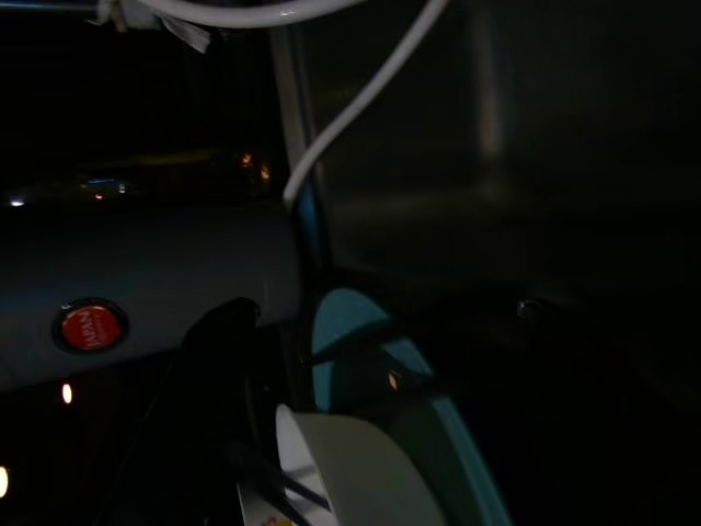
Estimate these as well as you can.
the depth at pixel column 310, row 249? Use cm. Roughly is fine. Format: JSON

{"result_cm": 40}

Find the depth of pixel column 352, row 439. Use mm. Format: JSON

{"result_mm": 195}

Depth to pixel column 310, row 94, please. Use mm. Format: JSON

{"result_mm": 394}

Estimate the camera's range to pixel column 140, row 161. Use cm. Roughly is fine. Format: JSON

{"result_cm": 39}

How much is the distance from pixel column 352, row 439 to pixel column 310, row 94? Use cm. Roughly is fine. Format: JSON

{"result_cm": 30}

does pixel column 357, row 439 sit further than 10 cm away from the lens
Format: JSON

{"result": true}

